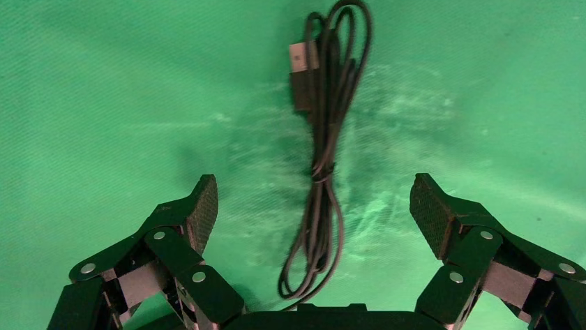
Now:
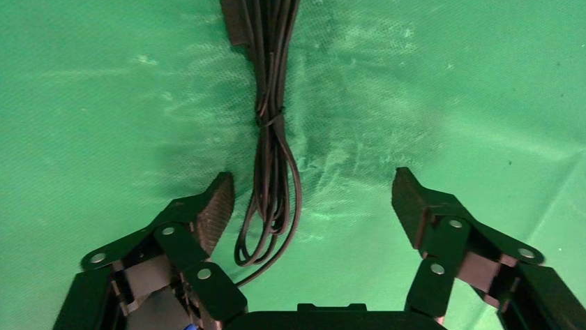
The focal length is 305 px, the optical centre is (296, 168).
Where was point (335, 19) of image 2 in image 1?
[384, 90]
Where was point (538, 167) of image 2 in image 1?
[566, 225]
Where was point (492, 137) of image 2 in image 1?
[522, 195]
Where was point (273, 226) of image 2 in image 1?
[316, 265]
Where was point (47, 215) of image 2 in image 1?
hidden
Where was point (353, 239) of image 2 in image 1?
[384, 280]
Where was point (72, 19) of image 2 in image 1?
[168, 83]
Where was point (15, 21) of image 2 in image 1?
[126, 85]
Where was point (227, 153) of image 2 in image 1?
[278, 197]
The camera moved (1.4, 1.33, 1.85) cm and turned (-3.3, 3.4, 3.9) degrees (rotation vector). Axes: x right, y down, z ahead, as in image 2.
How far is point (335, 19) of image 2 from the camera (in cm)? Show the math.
Match in image 1: (384, 90)
Lens distortion: small
With the camera's turn undone = (384, 90) rotated by (3.3, -3.4, -3.9) degrees = (360, 67)
Parallax in y = 67 − 19 = 48 px
Pixels from centre = 67 − 168 = -101 px
Depth = (focal length × move down − pixels from centre × move ahead) / parallax = (305 × 1.33 − (-101) × 1.85) / 48 = (405.65 − (-186.85)) / 48 = 592.5 / 48 = 12.3 cm
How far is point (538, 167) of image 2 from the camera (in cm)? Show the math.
Match in image 1: (566, 225)
Lens distortion: small
With the camera's turn undone = (566, 225) rotated by (3.3, -3.4, -3.9) degrees = (536, 188)
Parallax in y = 188 − 167 = 21 px
Pixels from centre = 188 − 168 = 20 px
Depth = (focal length × move down − pixels from centre × move ahead) / parallax = (305 × 1.33 − 20 × 1.85) / 21 = (405.65 − 37) / 21 = 368.65 / 21 = 17.6 cm
